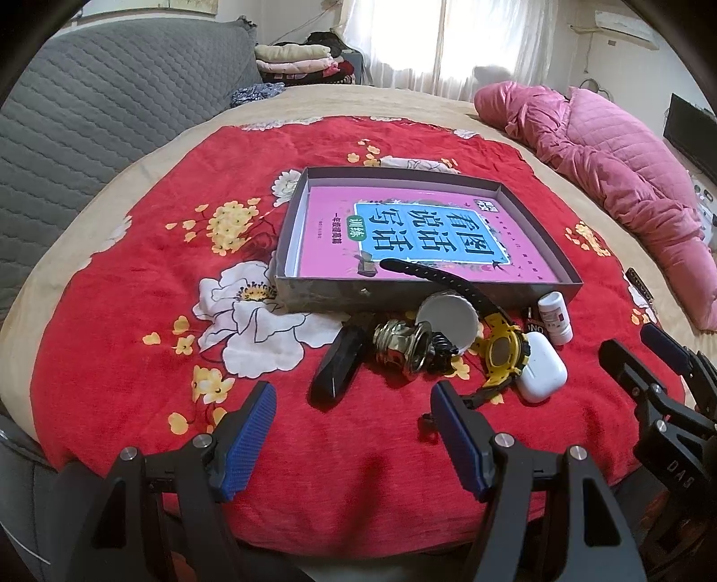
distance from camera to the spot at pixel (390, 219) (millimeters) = 307
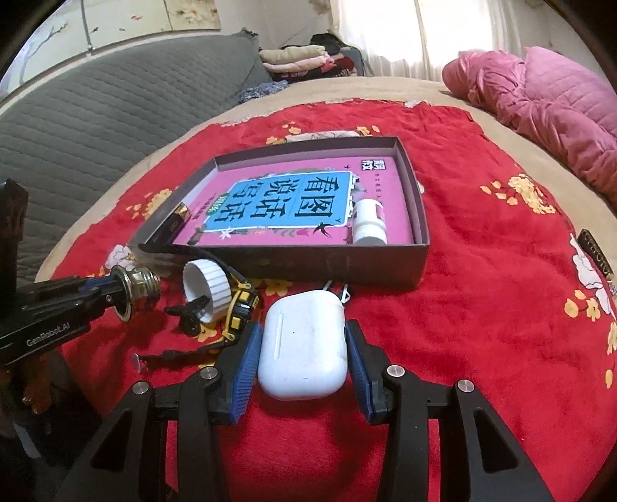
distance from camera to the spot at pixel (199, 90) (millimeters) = 884
